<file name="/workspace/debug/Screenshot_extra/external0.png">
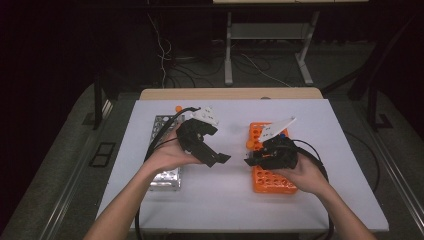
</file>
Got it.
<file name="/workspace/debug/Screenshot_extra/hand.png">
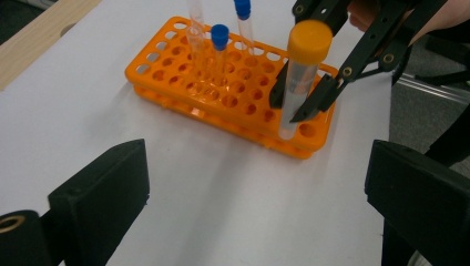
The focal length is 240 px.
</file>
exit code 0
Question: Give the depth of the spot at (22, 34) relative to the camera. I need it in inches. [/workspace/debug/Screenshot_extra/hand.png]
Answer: 15.6

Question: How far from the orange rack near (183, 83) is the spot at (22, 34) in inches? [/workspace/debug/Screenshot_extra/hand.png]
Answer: 13.1

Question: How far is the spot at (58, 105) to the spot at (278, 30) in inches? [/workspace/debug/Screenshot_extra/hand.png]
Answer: 13.5

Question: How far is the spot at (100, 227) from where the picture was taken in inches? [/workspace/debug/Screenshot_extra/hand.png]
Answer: 2.5

